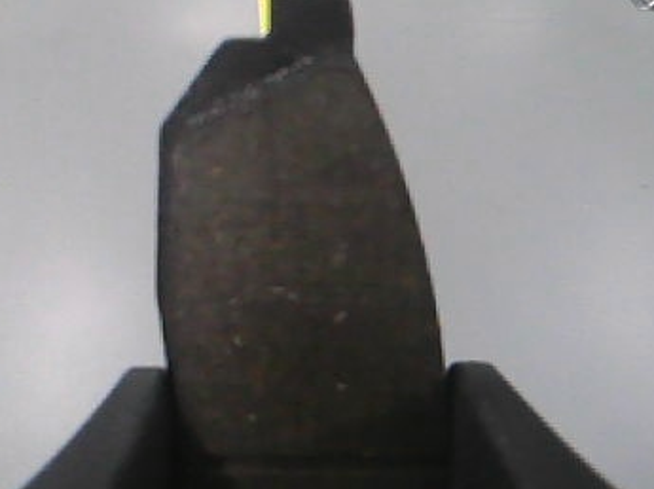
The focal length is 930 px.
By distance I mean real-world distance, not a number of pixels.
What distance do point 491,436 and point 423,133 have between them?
1789mm

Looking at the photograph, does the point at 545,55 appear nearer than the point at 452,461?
No

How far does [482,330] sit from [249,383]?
139.1 centimetres

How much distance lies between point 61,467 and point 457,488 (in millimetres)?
48

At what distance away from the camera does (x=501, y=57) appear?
2.10 meters

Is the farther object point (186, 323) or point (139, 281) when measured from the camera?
point (139, 281)

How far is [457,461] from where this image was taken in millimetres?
118

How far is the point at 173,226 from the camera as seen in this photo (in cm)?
12.4

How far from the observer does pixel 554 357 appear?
4.748 ft

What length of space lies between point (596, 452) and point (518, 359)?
185mm

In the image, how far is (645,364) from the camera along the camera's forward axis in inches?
56.95

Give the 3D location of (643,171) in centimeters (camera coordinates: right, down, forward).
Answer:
(60.8, -14.1, 181.2)

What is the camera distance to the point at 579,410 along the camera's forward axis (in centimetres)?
137.7

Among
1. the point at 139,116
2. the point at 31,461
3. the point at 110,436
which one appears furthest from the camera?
the point at 139,116

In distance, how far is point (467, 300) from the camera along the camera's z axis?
5.019 ft

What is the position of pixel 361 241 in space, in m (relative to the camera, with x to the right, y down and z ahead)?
(0.004, 0.000, 0.123)

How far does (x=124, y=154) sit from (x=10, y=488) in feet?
2.40

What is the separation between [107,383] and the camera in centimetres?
136.4

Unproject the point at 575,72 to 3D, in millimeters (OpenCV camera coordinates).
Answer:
(549, -380, 2067)

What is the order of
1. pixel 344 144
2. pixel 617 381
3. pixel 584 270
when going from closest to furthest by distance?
pixel 344 144 < pixel 617 381 < pixel 584 270

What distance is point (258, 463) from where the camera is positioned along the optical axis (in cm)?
11.7

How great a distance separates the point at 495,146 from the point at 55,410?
981 millimetres
